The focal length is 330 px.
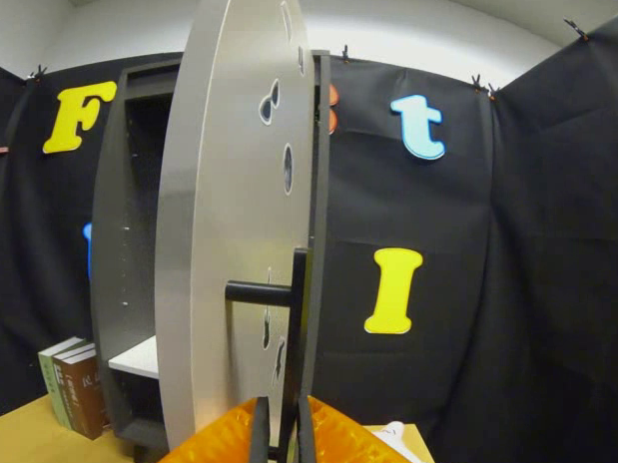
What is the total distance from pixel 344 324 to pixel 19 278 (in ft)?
3.627

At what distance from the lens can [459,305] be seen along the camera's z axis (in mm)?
962

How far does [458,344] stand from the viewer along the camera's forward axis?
0.961 meters

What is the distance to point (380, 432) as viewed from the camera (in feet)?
2.060

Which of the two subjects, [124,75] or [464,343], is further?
[464,343]

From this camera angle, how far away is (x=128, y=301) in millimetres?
465

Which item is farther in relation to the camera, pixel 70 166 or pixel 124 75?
pixel 70 166

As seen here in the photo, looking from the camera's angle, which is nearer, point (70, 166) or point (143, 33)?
point (70, 166)

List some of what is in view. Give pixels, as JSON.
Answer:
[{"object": "dark bar handle", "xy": [291, 326]}]

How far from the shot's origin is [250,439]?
0.090m

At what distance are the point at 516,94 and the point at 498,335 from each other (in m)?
0.897

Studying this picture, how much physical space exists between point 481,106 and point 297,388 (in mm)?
1241

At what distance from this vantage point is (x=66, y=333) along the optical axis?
75.1 cm

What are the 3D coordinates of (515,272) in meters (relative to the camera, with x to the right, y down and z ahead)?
(0.632, 0.127, 0.826)

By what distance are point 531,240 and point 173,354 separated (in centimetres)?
97.3

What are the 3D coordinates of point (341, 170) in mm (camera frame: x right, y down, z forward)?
(99, -205, 929)

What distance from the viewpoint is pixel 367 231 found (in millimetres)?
945

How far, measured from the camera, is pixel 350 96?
0.938 m
